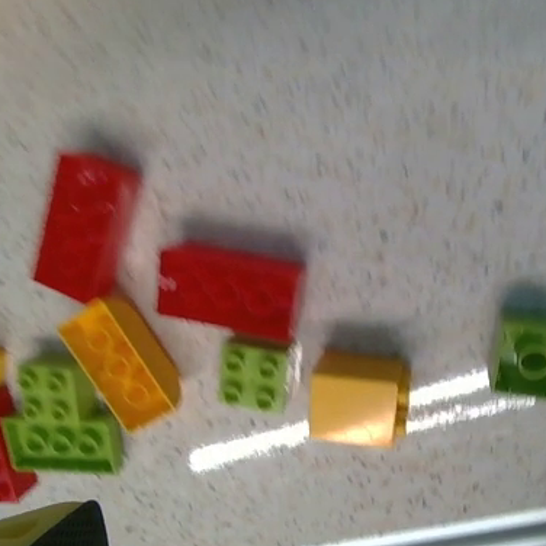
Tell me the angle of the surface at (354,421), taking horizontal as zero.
Approx. 3 deg
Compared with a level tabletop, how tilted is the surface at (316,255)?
Approx. 0 deg
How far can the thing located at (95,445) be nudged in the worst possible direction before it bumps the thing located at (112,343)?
Approx. 1.5 centimeters
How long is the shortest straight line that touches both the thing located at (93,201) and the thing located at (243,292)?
Approx. 2.3 centimeters
